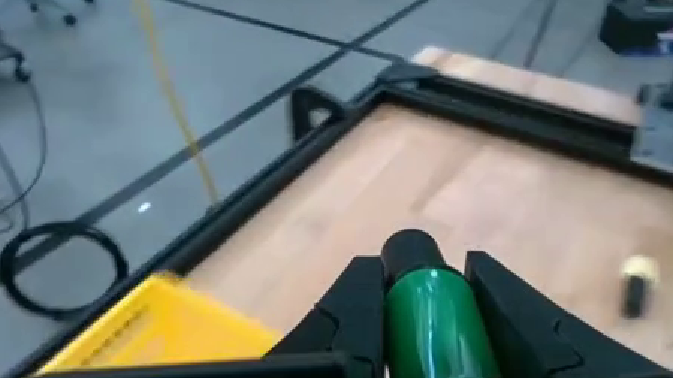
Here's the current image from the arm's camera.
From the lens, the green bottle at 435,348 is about 7.2 centimeters away.
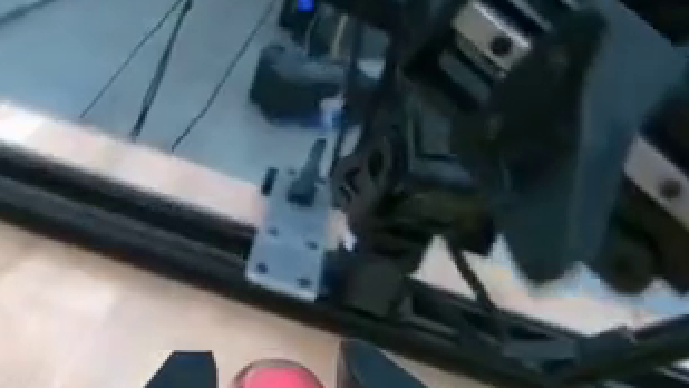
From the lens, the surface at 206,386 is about 8.4 centimeters away.
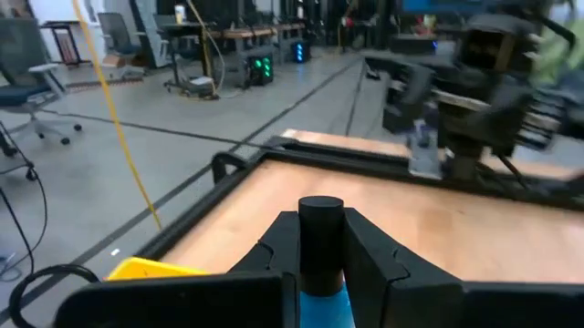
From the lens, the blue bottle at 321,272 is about 9.4 centimeters away.
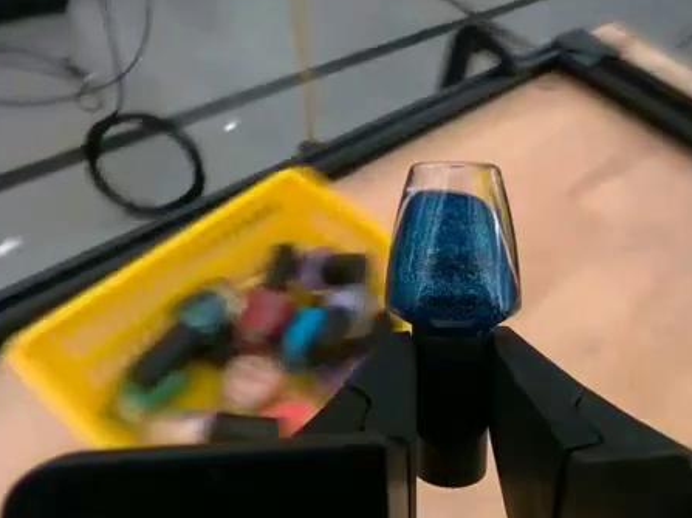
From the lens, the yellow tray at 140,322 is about 24.1 centimeters away.
